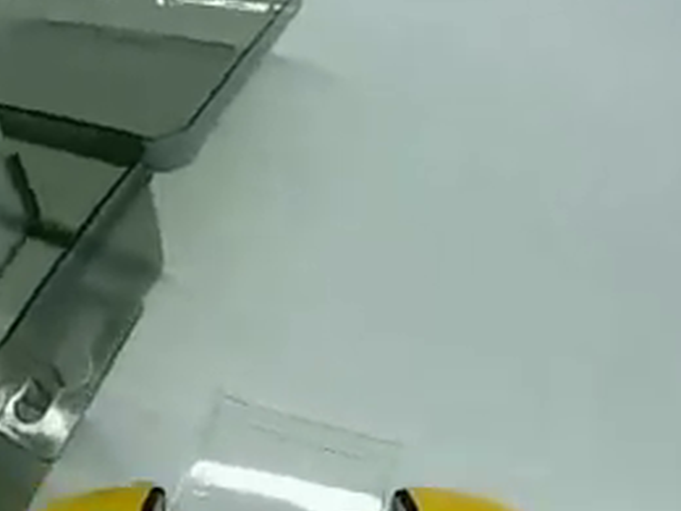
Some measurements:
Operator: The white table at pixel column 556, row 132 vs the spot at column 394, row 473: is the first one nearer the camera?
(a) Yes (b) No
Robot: b
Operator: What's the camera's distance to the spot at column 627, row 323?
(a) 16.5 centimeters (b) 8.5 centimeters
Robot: a
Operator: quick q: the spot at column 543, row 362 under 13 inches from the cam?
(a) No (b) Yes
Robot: b
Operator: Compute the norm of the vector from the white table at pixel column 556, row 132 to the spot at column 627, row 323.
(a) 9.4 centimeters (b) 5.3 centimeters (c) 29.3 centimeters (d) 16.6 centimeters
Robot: a
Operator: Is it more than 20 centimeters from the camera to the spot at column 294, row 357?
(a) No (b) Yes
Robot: a
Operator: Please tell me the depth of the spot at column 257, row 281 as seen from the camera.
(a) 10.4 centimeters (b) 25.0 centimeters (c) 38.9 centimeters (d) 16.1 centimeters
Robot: d
